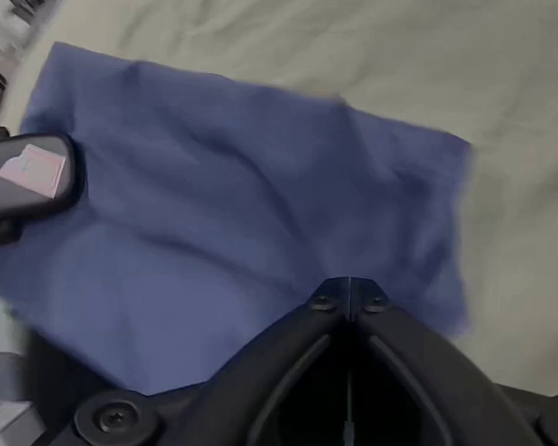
distance from camera to the spot at (x=547, y=180) (centimetres) ... 10
distance from camera to the spot at (x=327, y=36) (centimetres) ... 17
distance from camera to the spot at (x=501, y=323) (centimetres) ... 11
distance from camera to the spot at (x=474, y=377) (centimetres) ... 6
